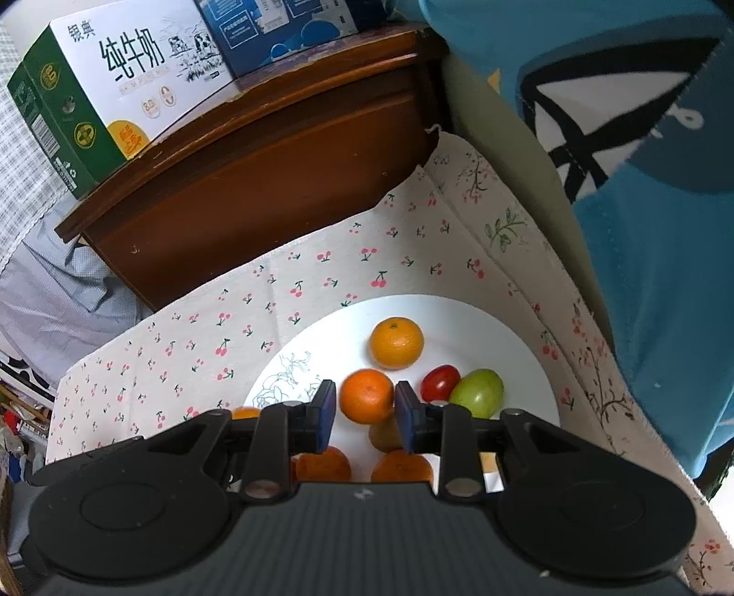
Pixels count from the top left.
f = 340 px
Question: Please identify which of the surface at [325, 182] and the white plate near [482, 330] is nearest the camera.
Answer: The white plate near [482, 330].

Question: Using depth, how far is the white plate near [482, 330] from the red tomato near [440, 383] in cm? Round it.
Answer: Around 5 centimeters.

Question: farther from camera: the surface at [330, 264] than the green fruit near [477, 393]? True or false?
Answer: True.

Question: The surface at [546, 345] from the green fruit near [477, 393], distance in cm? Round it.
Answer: Around 5 centimeters.

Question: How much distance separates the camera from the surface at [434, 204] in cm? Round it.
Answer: Around 27 centimeters.

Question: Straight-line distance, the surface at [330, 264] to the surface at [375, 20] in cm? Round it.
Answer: Around 36 centimeters.

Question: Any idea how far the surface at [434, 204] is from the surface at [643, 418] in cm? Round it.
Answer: Around 22 centimeters.

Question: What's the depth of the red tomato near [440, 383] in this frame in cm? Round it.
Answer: Around 19 centimeters.

